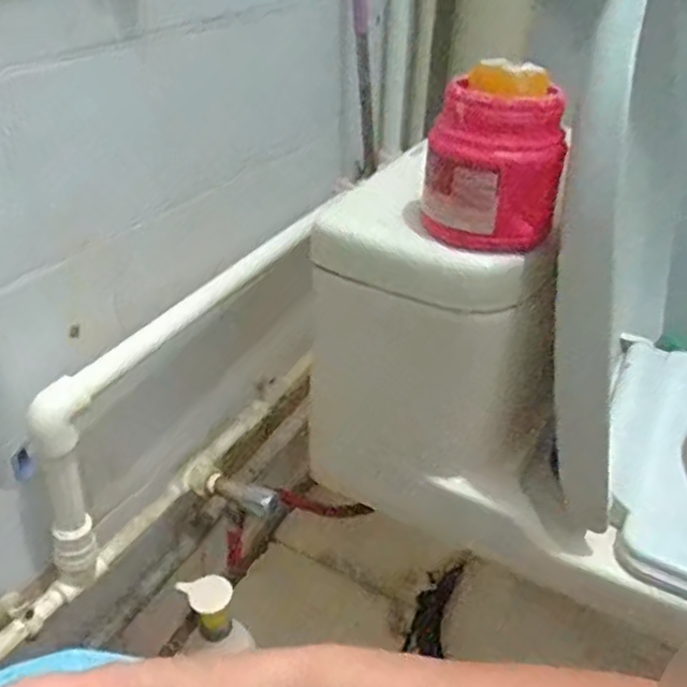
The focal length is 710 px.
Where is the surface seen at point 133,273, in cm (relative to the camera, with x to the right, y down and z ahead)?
(-23.5, -7.9, 79.0)

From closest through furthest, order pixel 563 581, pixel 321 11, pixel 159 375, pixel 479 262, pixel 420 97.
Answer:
pixel 479 262 < pixel 563 581 < pixel 159 375 < pixel 321 11 < pixel 420 97

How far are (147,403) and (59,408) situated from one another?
0.619 ft

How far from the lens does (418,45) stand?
1027 mm

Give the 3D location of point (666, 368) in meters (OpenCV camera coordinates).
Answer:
(0.338, 0.026, 0.740)

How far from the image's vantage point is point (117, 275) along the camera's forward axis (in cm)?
78.1

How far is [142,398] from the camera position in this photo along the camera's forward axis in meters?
0.754

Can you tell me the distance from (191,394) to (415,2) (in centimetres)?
74.0

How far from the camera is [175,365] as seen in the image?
726mm

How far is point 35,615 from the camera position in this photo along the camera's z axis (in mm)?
633

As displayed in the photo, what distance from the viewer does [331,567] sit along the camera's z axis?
1.044 metres

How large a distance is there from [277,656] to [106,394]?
1.629ft

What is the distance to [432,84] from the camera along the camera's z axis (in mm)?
1069

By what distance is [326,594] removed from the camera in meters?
1.053

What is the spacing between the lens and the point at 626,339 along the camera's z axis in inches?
31.54

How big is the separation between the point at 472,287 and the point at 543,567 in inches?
10.01

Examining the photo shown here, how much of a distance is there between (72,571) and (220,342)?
251 mm

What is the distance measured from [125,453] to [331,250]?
1.224 ft

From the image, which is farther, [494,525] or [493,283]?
[494,525]

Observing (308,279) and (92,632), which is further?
(92,632)

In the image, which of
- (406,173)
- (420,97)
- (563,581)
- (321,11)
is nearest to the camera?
(563,581)

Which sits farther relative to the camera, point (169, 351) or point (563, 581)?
point (169, 351)

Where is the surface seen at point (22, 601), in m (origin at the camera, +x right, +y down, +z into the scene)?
(-0.297, 0.239, 0.652)
